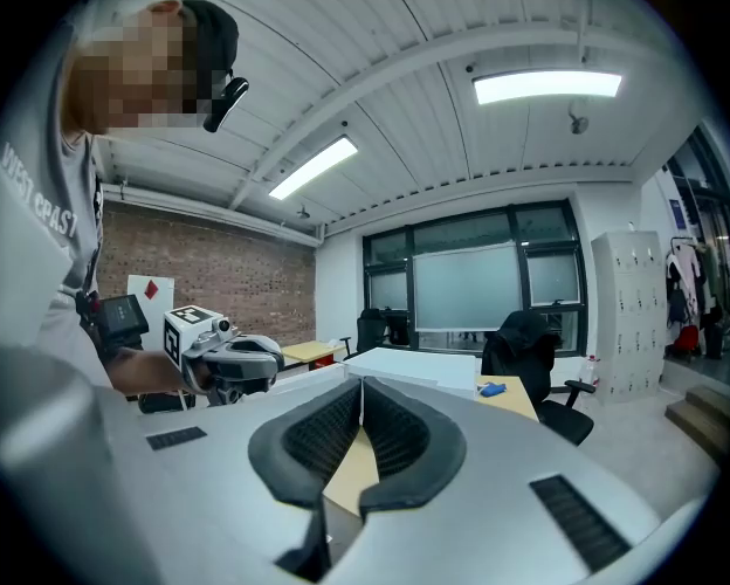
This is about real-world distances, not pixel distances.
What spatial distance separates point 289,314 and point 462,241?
134.68 inches

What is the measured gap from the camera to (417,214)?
267.1 centimetres

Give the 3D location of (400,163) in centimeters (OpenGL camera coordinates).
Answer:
(44.4, 160.6, -189.7)

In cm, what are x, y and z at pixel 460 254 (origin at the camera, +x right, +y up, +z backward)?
(152.2, 60.9, -260.3)

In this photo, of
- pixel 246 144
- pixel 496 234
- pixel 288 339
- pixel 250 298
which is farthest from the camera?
pixel 288 339

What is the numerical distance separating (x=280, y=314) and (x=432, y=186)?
340.6 centimetres

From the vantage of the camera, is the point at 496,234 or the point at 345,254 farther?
the point at 345,254

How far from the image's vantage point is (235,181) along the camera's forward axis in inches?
75.51

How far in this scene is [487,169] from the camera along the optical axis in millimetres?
1797

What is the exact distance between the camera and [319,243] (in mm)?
3597

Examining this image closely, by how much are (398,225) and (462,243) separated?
1.167 metres

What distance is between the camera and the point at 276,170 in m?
1.856

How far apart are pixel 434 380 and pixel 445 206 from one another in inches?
105.43

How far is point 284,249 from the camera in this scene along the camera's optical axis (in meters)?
3.304

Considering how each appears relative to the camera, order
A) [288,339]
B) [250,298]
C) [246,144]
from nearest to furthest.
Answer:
[246,144] → [250,298] → [288,339]

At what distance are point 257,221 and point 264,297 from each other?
4.314ft

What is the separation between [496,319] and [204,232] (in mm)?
4610

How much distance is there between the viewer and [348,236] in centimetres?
345.3

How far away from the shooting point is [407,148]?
5.382 feet

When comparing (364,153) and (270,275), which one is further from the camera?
(270,275)

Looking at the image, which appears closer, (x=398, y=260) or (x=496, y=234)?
(x=496, y=234)

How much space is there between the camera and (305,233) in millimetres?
3701

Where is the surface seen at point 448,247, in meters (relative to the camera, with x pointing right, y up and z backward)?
(1.403, 0.757, -2.769)
